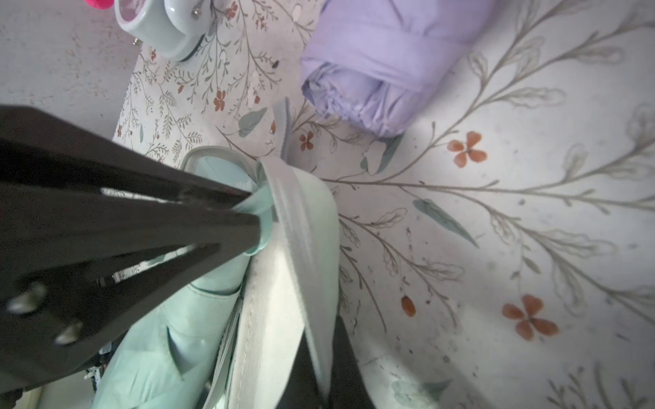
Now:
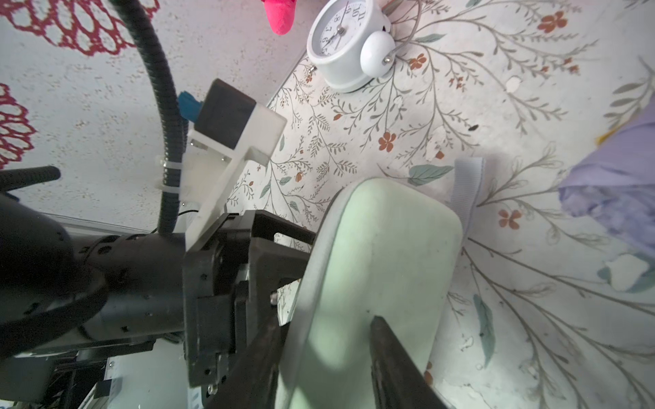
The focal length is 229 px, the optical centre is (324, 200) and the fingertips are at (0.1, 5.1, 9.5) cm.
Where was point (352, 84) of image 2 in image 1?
[181, 48]
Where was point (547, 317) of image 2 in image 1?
[337, 218]
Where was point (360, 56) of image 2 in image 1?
[166, 11]
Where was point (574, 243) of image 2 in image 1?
[345, 146]
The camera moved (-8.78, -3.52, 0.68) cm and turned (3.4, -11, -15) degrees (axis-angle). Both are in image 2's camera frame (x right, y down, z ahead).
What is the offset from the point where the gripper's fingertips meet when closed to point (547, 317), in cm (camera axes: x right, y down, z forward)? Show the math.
Match in image 1: (337, 218)
Lens distortion: small
Corrected for the turn = (337, 218) rotated by (-3.4, 11, 15) degrees = (375, 241)
Shift in x = 375 - 547 = -172 px
Pixels from centre = 375 - 324 = 51 px
Depth = (focal length * move right - pixels from centre * move ahead) / shift = (229 * (-8.78) - 51 * 0.68) / (-172) = (-2010.62 - 34.68) / (-172) = -2045.3 / (-172) = 11.9 cm
Right of the camera ~ 11.6 cm
Down from the camera ~ 5.7 cm
Offset = (right, down, depth) - fingertips = (11.6, 5.7, 11.9) - (0.1, 5.1, 9.5) = (11.5, 0.6, 2.4) cm
Between the fingers? no
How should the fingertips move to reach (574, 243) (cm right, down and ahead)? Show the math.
Match in image 1: (345, 146)
Lens distortion: small
Corrected for the turn = (345, 146) rotated by (-3.4, 11, 15) degrees = (402, 171)
Shift in x = 402 - 574 = -172 px
Pixels from centre = 402 - 324 = 78 px
Depth = (focal length * move right - pixels from centre * move ahead) / shift = (229 * (-8.78) - 78 * 0.68) / (-172) = (-2010.62 - 53.04) / (-172) = -2063.66 / (-172) = 12.0 cm
Right of the camera = (x - centre x) * depth / focal length = (574 - 324) * 12.0 / 229 = 13.1 cm
Down from the camera = (y - centre y) * depth / focal length = (243 - 200) * 12.0 / 229 = 2.3 cm
Offset = (right, down, depth) - fingertips = (13.1, 2.3, 12.0) - (0.1, 5.1, 9.5) = (13.0, -2.8, 2.5) cm
Between the fingers? no
